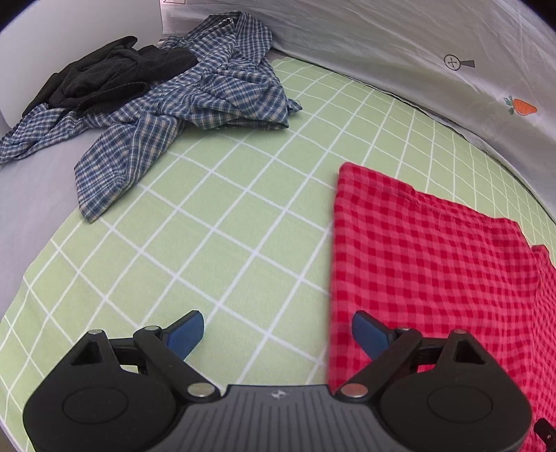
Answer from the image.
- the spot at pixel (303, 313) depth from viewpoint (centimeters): 17
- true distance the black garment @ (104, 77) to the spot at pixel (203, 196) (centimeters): 24
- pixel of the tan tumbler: No tan tumbler visible.
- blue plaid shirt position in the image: (195, 104)
